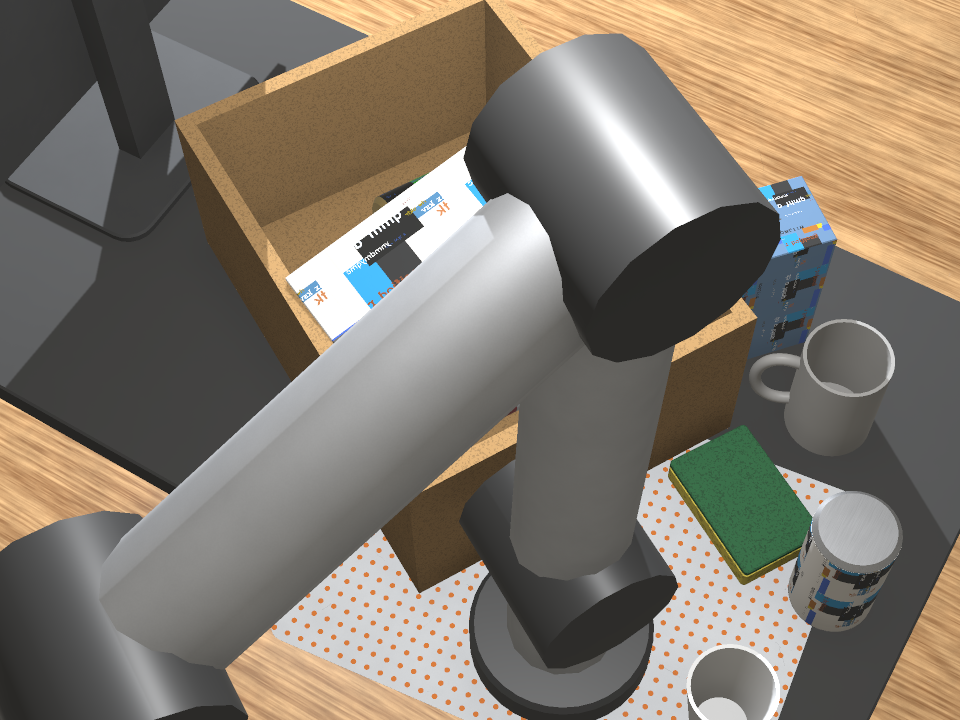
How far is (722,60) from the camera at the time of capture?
2.815m

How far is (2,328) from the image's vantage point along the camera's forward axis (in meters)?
1.411

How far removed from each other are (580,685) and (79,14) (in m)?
0.691

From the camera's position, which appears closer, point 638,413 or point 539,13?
point 638,413

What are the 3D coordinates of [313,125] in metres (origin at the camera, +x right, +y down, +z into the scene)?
(-0.145, -0.204, 1.388)

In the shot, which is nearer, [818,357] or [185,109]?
[818,357]

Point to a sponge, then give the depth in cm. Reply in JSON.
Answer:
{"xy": [742, 503], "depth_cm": 128.5}

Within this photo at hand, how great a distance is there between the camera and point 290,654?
2.251 meters

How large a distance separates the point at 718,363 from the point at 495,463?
0.201 m

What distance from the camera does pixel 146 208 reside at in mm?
1465

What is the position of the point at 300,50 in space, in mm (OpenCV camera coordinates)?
(-177, -305, 1576)

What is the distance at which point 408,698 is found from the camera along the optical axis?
2216mm

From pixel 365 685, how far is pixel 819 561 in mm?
1172

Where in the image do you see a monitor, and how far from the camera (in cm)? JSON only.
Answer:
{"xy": [94, 145], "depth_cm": 150.4}

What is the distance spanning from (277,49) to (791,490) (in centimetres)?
67.5

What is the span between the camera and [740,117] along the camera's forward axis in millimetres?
2747

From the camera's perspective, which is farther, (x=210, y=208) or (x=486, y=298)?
(x=210, y=208)

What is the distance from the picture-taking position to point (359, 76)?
137.0cm

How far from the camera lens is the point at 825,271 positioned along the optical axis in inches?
51.18
